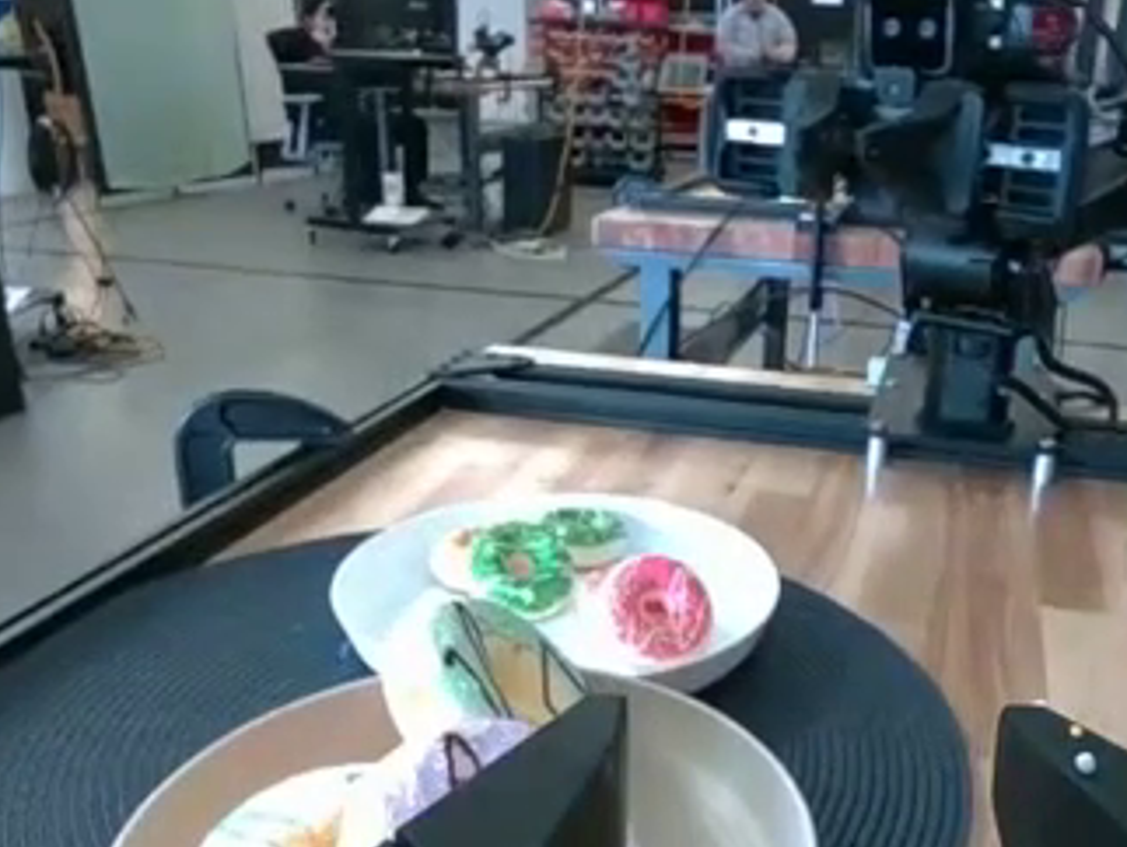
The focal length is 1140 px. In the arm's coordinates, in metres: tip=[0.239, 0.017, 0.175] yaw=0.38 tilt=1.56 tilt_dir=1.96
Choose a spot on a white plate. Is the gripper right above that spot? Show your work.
White plate: pixel (386, 575)
Going straight down, the gripper lands: below the image
Gap right in the image ≈ -0.167 m
Gap up in the image ≈ 0.393 m
Image right, in the arm's axes = (cos(yaw), sin(yaw)) = (cos(0.38), sin(0.38)) = (0.929, 0.371)
Image up, in the arm's axes = (-sin(yaw), cos(yaw)) = (-0.371, 0.929)
Move = gap right · image right + gap up · image up = -0.167 · (0.929, 0.371) + 0.393 · (-0.371, 0.929) = (-0.301, 0.303) m
Target = tip + move = (0.239, 0.017) + (-0.301, 0.303) = (-0.062, 0.320) m
Distance to move = √((-0.301)² + 0.303²) = 0.427 m
Lined up (within 0.02 m)? 0.427 ≥ 0.02, so no
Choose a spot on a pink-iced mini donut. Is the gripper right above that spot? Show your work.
Pink-iced mini donut: pixel (659, 600)
Going straight down, the gripper lands: below the image
Gap right in the image ≈ -0.038 m
Gap up in the image ≈ 0.347 m
Image right, in the arm's axes = (cos(yaw), sin(yaw)) = (cos(0.38), sin(0.38)) = (0.929, 0.371)
Image up, in the arm's axes = (-sin(yaw), cos(yaw)) = (-0.371, 0.929)
Move = gap right · image right + gap up · image up = -0.038 · (0.929, 0.371) + 0.347 · (-0.371, 0.929) = (-0.164, 0.308) m
Target = tip + move = (0.239, 0.017) + (-0.164, 0.308) = (0.075, 0.325) m
Distance to move = √((-0.164)² + 0.308²) = 0.349 m
Lined up (within 0.02 m)? 0.349 ≥ 0.02, so no
